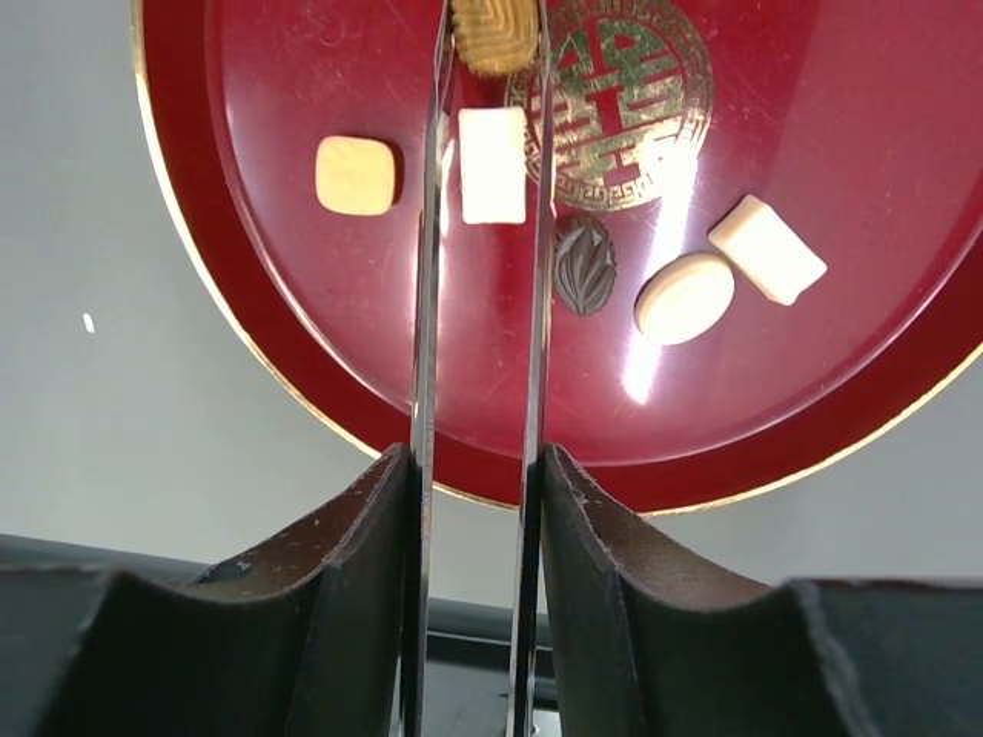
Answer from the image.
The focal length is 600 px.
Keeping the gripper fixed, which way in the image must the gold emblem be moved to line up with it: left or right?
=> left
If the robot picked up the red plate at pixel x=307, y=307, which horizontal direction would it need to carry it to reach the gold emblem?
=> right
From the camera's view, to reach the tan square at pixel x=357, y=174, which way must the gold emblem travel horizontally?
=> left
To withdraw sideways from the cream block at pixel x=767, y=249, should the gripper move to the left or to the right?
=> left
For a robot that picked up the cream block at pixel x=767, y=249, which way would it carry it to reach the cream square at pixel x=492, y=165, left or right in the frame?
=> left
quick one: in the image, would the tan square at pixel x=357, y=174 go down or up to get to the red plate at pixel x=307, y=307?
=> down
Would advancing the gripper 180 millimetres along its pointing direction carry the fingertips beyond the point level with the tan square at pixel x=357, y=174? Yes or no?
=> yes
